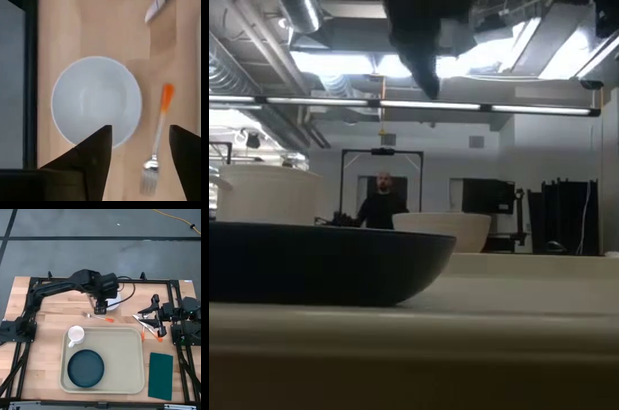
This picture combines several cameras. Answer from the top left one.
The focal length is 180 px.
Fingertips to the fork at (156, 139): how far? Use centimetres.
It measures 22.8cm.
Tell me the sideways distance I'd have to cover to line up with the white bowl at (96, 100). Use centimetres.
Around 6.8cm to the left.
